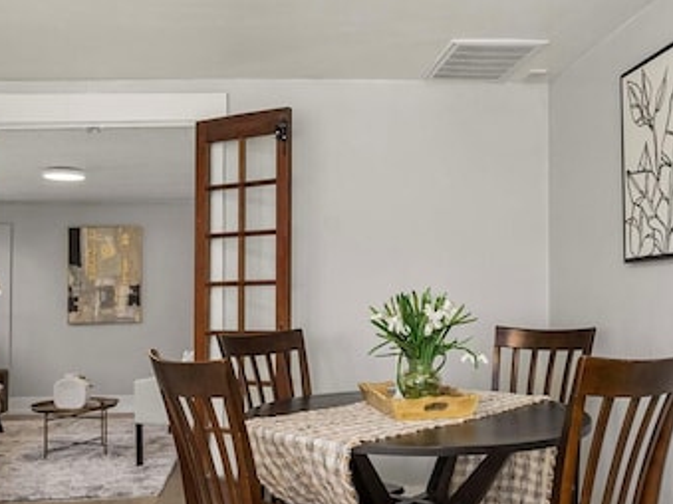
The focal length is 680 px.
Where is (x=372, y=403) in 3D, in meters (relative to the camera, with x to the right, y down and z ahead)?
(0.12, 0.55, 2.47)

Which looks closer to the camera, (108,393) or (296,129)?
(296,129)

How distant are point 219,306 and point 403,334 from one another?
1.60m

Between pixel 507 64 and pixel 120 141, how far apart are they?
112 inches

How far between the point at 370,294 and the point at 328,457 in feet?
6.33

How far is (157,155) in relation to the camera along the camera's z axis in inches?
217

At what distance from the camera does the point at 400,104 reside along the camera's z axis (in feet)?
12.6

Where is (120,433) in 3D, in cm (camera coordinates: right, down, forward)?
(-202, 170, 602)

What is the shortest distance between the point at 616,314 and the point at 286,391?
1507 mm

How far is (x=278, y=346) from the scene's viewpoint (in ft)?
9.69

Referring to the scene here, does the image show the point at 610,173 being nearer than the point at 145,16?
No

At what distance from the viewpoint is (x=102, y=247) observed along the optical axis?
773 centimetres

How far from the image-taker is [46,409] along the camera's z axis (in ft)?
16.5

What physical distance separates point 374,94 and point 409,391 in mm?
1995

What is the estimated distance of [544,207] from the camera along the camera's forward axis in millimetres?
3940

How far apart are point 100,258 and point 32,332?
1171 millimetres

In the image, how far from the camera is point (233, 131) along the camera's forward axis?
3565mm

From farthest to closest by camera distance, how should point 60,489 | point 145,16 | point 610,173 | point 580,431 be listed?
point 60,489
point 610,173
point 145,16
point 580,431

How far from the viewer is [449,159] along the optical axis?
3.87 m

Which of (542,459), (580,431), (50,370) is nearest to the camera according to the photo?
(580,431)

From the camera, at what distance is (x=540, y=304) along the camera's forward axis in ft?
12.8

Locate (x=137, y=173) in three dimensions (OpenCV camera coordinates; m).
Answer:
(-1.85, -0.73, 6.19)

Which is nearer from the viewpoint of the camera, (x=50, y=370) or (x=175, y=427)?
(x=175, y=427)
